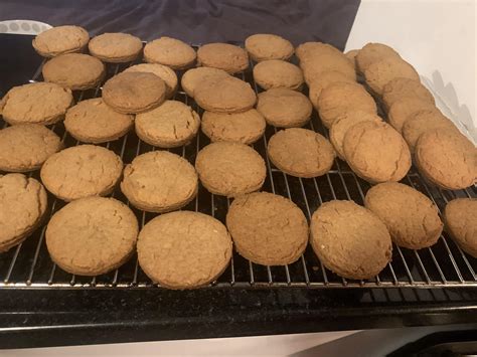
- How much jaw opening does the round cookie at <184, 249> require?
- Approx. 0.070 metres
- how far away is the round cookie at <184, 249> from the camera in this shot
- Approx. 0.409 metres
